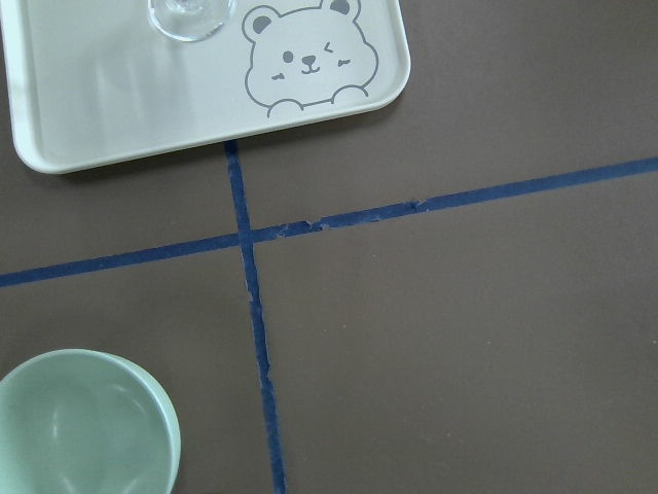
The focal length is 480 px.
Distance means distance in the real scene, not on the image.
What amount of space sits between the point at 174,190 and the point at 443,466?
0.285 meters

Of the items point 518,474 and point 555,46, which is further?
point 555,46

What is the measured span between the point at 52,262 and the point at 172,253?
0.096 m

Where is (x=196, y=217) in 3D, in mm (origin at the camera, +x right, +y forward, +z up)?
(-103, 366, 21)

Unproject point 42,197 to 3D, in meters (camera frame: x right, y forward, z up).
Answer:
(-0.228, 0.376, 0.038)

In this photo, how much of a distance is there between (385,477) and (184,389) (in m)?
0.159

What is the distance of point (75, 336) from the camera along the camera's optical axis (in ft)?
1.195

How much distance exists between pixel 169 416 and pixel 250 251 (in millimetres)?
126

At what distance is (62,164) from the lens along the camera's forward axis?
0.369m

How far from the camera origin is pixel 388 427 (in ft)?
1.124

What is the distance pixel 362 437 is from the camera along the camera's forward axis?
343 mm

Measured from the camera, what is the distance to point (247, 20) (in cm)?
37.6

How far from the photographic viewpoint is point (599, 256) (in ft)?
1.125

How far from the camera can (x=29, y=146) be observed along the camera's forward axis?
0.369 m

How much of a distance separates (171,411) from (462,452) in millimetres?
205

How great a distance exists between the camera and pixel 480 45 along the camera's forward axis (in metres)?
0.362

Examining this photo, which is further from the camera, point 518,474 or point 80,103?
point 80,103

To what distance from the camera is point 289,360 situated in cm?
35.1

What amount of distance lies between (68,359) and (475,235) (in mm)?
294

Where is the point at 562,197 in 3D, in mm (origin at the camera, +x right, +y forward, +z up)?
(170, 348, 35)
